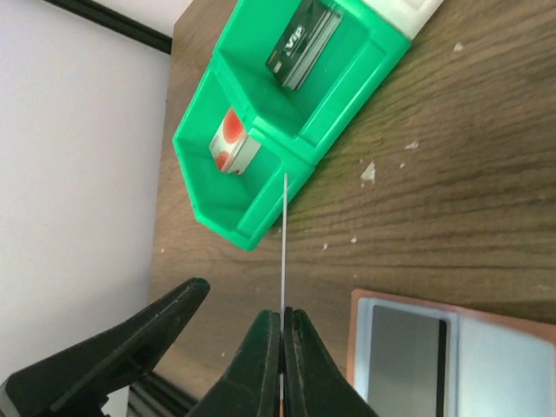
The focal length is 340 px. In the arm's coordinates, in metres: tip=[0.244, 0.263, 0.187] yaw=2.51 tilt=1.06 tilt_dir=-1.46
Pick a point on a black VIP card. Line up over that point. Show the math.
Black VIP card: pixel (314, 23)
Spot straight below the gripper: (505, 314)
Error right in the image ≈ -0.120 m
Error up in the image ≈ 0.278 m
Image right, in the arm's axes = (cos(yaw), sin(yaw)) = (cos(2.51), sin(2.51)) = (-0.807, 0.590)
Image up, in the arm's axes = (-sin(yaw), cos(yaw)) = (-0.590, -0.807)
Move = error right × image right + error up × image up = -0.120 × (-0.807, 0.590) + 0.278 × (-0.590, -0.807) = (-0.067, -0.295) m
Target = tip + move = (0.244, 0.263) + (-0.067, -0.295) = (0.177, -0.032) m
Distance to move = √((-0.067)² + (-0.295)²) = 0.303 m
Lined up before moving (within 0.02 m)? 0.303 ≥ 0.02, so no
